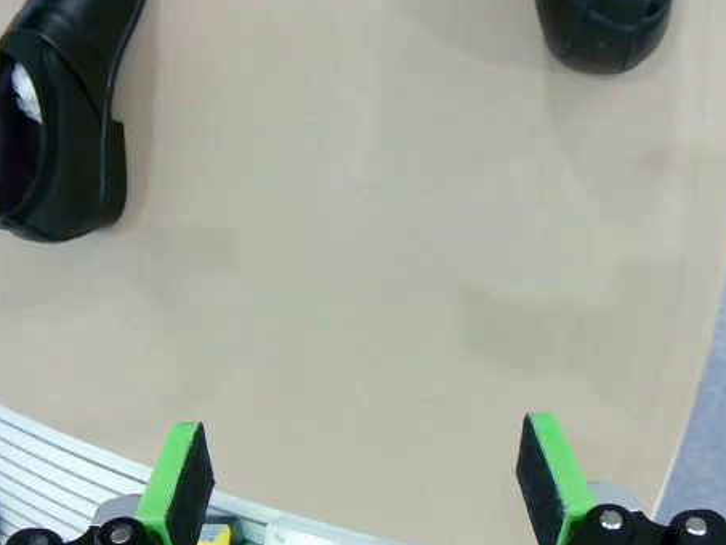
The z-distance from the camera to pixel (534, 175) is 0.312 m.
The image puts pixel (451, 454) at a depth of 0.351 m.
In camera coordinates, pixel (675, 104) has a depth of 0.284 m.
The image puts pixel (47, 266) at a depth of 0.410 m.
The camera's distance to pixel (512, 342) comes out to 0.331 m.
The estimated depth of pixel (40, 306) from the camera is 0.419 m.
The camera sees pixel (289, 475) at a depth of 0.384 m.
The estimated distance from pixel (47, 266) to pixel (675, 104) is 0.450 m.
